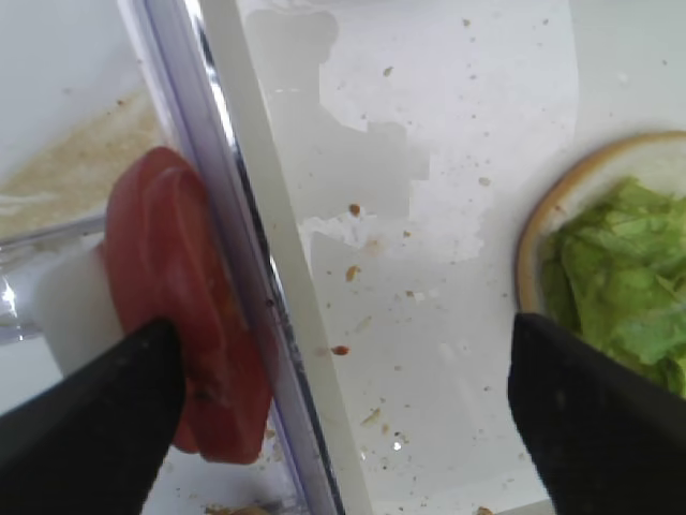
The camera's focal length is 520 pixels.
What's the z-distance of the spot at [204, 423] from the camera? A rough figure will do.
Depth: 14 cm.
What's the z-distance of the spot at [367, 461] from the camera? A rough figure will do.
Depth: 21 cm.
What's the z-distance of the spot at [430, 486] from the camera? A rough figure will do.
Depth: 22 cm.
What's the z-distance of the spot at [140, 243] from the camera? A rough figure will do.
Depth: 12 cm.
